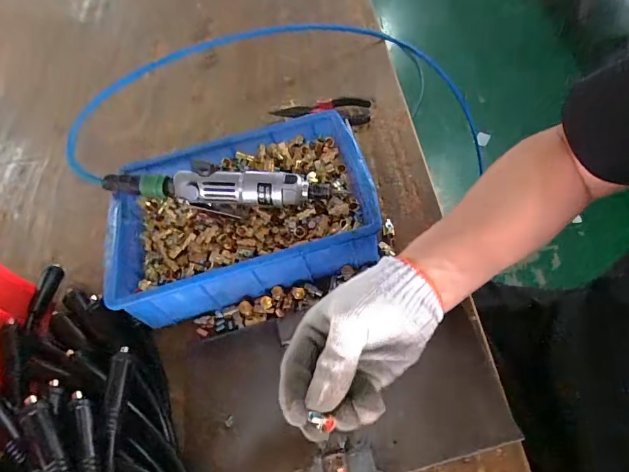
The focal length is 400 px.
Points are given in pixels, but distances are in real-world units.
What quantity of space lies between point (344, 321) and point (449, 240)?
126 mm

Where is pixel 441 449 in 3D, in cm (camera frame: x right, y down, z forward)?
(11.5, 19.3, 35.3)

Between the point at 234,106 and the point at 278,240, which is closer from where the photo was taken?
the point at 278,240

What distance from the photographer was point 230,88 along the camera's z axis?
2.340 ft

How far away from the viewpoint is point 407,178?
1.777 ft

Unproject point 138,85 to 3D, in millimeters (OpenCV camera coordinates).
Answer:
(-276, -240, 663)

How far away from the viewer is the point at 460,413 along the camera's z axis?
14.35 inches

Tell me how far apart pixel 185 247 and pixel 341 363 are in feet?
0.932

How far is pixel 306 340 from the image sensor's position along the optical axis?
314 mm

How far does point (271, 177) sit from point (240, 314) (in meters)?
0.158

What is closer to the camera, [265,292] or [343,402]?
[343,402]

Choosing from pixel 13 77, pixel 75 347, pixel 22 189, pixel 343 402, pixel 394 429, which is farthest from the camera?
pixel 13 77

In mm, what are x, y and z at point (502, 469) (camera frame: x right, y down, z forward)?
(167, 206, 339)

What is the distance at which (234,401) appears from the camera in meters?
0.402

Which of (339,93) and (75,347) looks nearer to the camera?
(75,347)

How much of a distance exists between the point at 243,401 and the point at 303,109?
16.91 inches

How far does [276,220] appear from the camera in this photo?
48.1 cm

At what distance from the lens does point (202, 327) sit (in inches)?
18.33

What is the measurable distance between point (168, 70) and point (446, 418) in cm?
67.8

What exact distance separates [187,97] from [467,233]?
540mm

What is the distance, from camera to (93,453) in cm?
34.0

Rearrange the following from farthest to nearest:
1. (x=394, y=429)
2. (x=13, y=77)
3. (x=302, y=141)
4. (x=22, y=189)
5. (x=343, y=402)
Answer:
(x=13, y=77), (x=22, y=189), (x=302, y=141), (x=394, y=429), (x=343, y=402)

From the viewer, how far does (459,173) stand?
1644 mm
